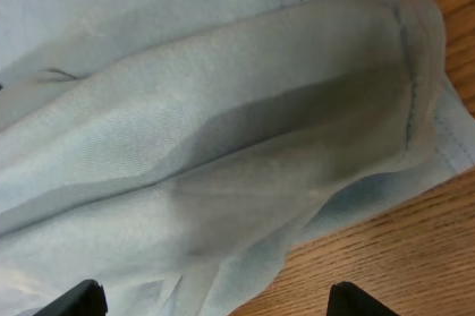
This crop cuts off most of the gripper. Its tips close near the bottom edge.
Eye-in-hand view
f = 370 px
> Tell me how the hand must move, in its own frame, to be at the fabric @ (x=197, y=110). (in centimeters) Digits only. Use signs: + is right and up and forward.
-0.7, +3.2, +6.6
